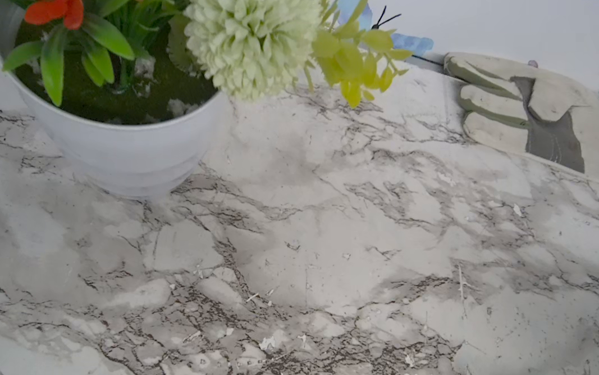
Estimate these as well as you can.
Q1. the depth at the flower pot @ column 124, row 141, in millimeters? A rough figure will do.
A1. About 192 mm

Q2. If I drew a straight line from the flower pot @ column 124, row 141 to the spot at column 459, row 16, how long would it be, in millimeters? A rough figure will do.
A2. About 407 mm

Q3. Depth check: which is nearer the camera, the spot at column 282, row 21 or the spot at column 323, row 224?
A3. The spot at column 282, row 21

